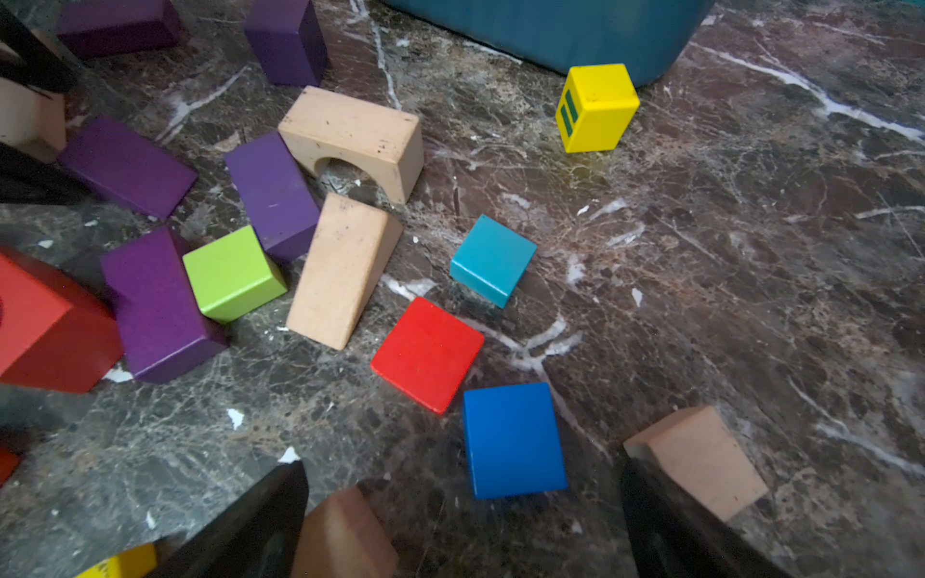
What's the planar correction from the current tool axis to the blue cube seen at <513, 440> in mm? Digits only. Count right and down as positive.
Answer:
(17, -4)
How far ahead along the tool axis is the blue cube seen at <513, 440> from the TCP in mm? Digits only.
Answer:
10
